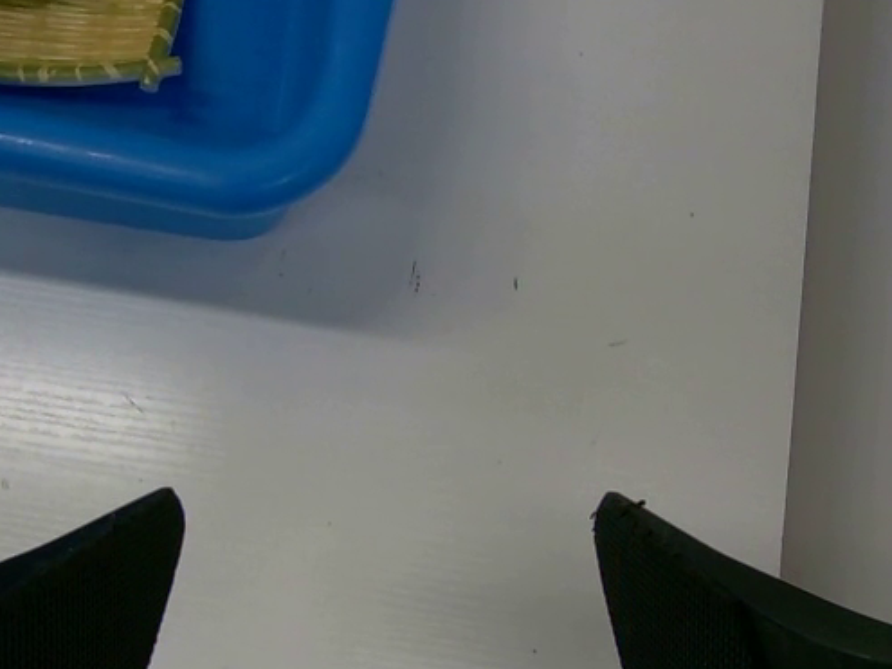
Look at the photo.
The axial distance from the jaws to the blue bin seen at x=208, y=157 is 128 millimeters.
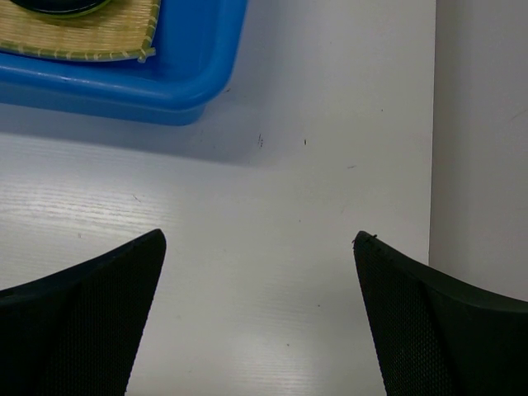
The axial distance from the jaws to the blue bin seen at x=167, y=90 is 135 millimeters.
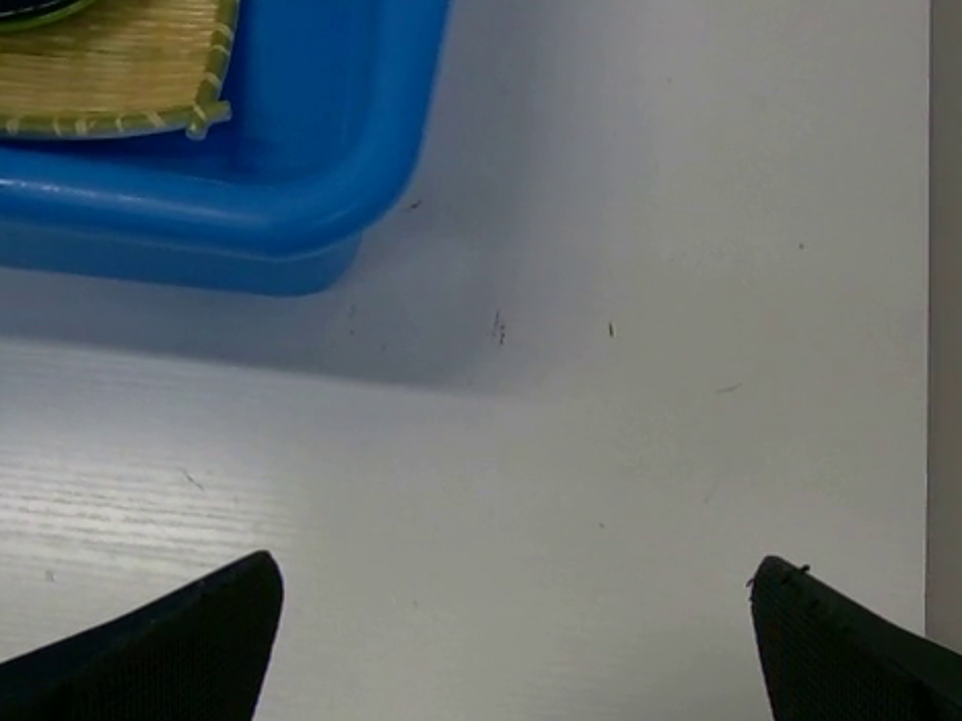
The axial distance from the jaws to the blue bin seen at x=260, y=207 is 134 millimeters.
